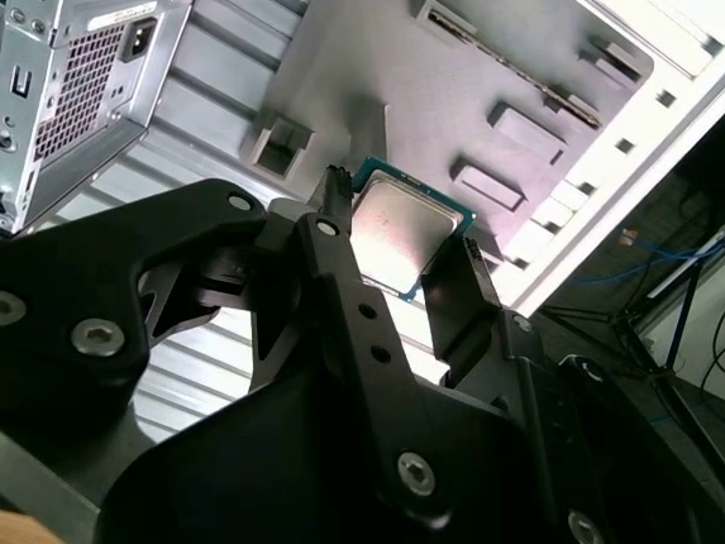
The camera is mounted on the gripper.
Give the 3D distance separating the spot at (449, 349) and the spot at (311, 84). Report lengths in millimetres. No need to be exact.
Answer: That's roughly 258 millimetres.
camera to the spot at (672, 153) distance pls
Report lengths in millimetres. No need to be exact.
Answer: Maybe 369 millimetres.
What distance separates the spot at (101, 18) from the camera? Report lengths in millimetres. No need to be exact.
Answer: It's roughly 198 millimetres from the lens.
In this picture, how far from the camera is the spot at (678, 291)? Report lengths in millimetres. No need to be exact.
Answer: Approximately 1300 millimetres.
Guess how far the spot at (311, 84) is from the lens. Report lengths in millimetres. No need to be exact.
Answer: 338 millimetres.
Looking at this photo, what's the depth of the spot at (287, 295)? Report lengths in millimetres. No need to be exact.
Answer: Approximately 106 millimetres.
